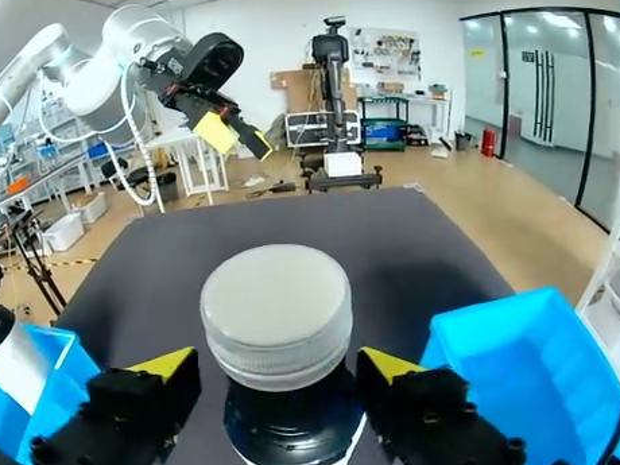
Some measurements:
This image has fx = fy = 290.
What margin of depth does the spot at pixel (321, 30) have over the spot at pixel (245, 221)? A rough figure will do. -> 2.87 m.
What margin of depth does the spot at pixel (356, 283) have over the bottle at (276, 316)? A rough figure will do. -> 0.30 m.
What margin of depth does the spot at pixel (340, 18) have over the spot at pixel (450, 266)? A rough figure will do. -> 1.52 m.
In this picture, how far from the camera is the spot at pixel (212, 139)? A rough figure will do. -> 0.26 m.
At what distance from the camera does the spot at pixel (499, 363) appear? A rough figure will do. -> 0.22 m.
